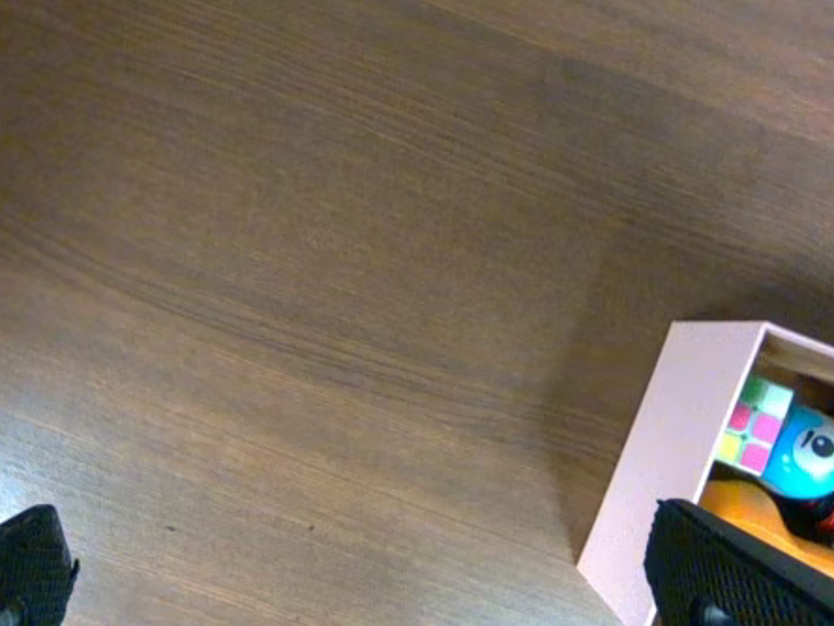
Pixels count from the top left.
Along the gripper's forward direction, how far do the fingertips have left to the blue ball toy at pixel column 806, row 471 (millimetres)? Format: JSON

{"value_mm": 221}

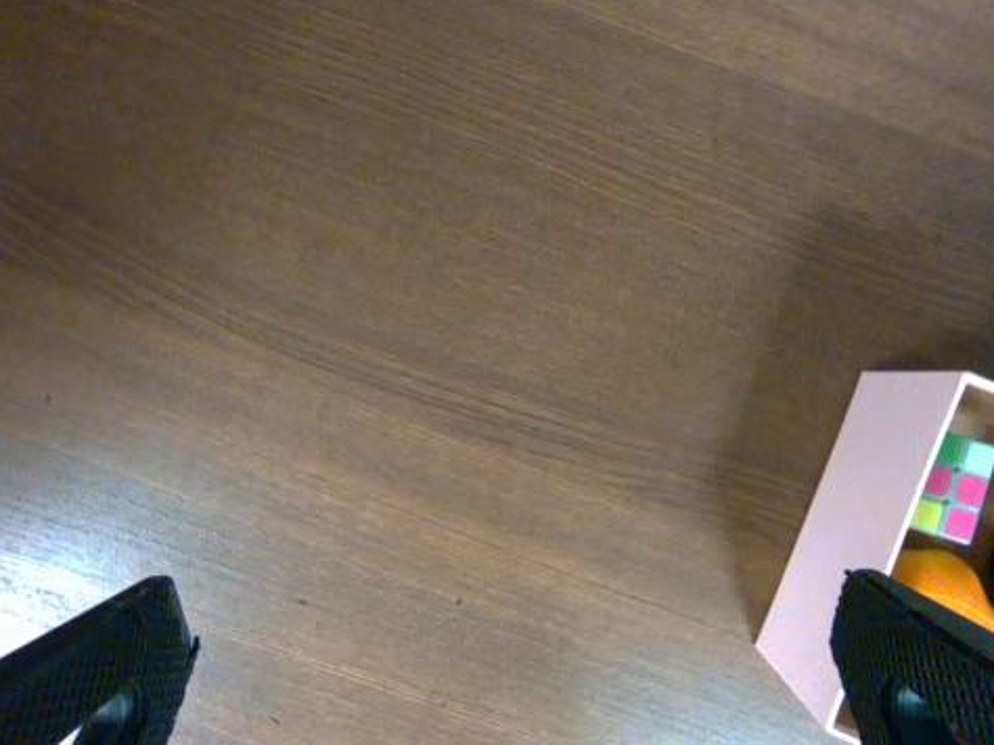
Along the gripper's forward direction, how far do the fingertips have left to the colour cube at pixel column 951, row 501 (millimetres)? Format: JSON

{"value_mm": 228}

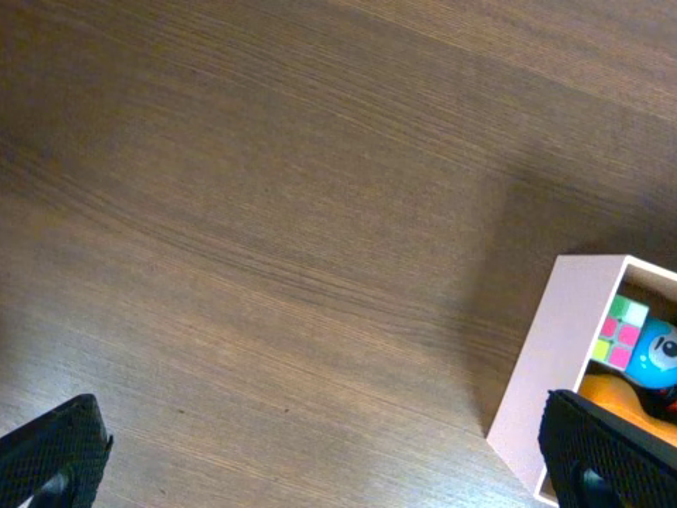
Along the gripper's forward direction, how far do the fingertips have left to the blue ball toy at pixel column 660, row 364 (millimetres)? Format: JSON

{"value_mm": 222}

